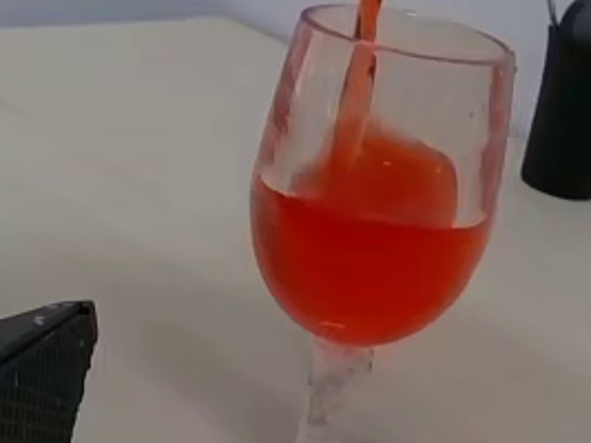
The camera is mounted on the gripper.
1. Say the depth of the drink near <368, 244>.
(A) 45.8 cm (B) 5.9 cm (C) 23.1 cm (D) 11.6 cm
(C)
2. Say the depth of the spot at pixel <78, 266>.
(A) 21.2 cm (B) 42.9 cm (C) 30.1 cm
(B)
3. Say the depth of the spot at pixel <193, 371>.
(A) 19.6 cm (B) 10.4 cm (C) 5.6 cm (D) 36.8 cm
(D)
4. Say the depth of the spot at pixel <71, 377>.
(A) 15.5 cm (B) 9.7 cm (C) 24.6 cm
(B)
